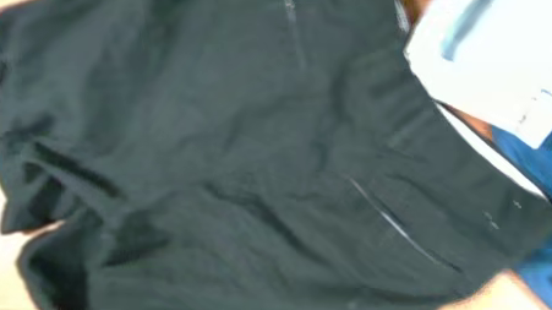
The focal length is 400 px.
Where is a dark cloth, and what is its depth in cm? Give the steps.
Location: (284, 211)
Opposite edges: (20, 267), (408, 68)
Apparent size = sqrt((408 - 20)^2 + (267 - 68)^2) = 436 px
True size ≈ 42.8 cm
Distance from the camera = focal length * true size / apparent size = 400 * 42.8 / 436 = 39.3 cm
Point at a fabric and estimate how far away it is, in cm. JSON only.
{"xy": [514, 33], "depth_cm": 30.8}
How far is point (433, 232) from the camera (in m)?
0.325
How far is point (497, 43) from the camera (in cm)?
32.2
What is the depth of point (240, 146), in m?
0.396
